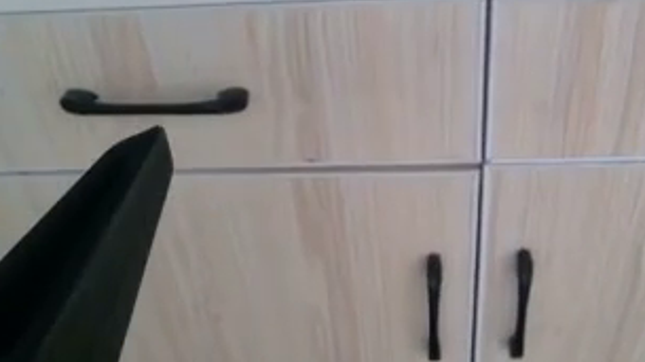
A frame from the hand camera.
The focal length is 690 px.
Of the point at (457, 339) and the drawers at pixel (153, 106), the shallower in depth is the drawers at pixel (153, 106).
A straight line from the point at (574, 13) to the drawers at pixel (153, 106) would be 11.0 inches long.
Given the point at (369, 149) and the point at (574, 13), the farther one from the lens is the point at (369, 149).
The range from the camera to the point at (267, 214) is 21.6 inches.
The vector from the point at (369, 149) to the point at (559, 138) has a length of 5.3 inches.
